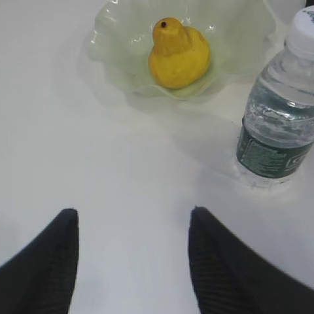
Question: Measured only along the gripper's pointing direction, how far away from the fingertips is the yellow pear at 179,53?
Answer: Still 27.3 cm.

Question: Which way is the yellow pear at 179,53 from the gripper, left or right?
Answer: Pretty sure it's right.

